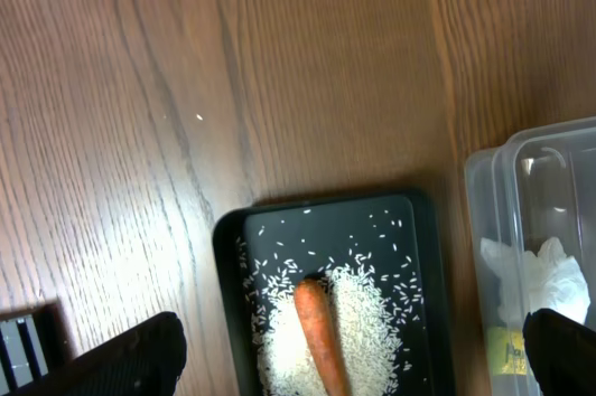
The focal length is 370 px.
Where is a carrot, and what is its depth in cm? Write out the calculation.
Pixel: (310, 300)
Opposite edges: (308, 346), (336, 338)
Apparent size = √((336 − 308)² + (346 − 338)²) = 29 px
Actual size ≈ 2.6 cm
Distance = focal length × actual size ÷ apparent size = 370 × 2.6 ÷ 29 = 33.2 cm
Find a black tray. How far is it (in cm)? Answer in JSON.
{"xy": [310, 225], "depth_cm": 33.7}
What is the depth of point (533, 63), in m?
0.35
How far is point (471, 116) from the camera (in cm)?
34.8
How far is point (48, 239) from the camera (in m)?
0.32
